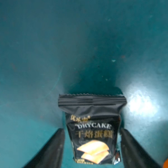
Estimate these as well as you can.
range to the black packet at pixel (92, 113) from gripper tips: 0.037 m
